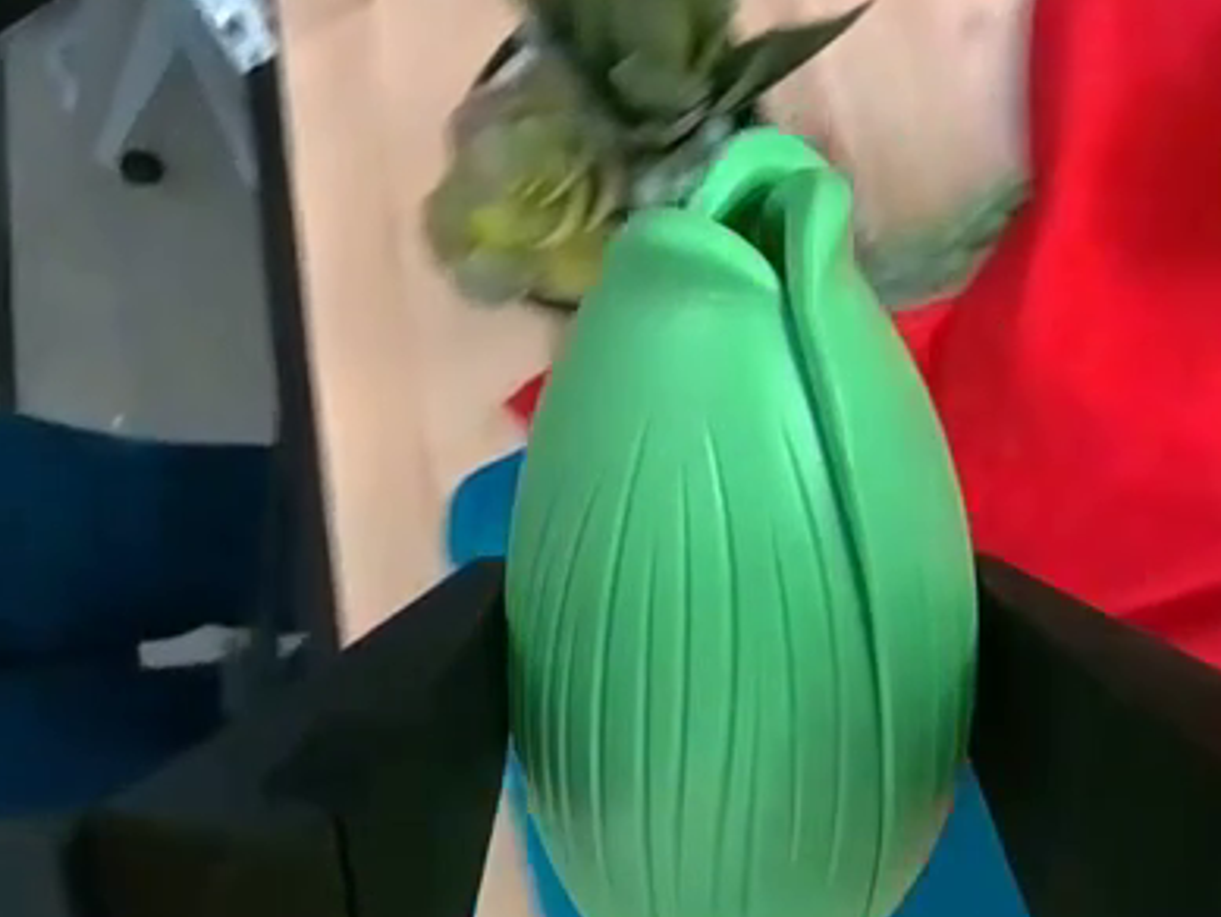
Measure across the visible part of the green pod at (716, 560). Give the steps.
True span ≈ 3.9 cm
Endpoints: (510, 560), (971, 560)
Span in pixels = 971 − 510 = 461 px
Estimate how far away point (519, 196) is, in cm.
28.3
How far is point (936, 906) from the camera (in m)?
0.284
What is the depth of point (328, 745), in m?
0.066
